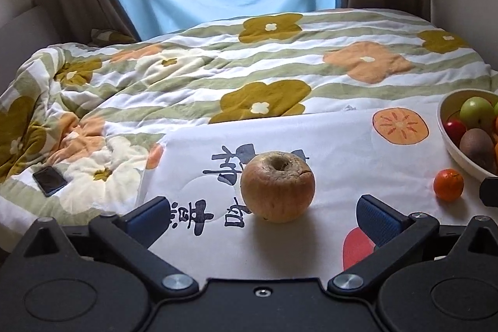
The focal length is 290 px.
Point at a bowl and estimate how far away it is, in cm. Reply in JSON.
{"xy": [452, 103], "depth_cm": 36.8}
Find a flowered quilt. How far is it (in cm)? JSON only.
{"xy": [92, 113], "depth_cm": 88.8}
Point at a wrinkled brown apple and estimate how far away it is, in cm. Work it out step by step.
Position in the image: (277, 183)
Edge pixels: (240, 187), (314, 187)
Apparent span = 314 − 240 = 74 px
Physical span ≈ 7.1 cm
Distance = focal length × physical span / apparent span = 290 × 7.1 / 74 = 27.8 cm
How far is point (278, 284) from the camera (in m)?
0.063
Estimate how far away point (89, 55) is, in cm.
117.3
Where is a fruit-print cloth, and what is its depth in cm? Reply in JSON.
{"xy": [212, 237], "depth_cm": 28.8}
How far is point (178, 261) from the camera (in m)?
0.267
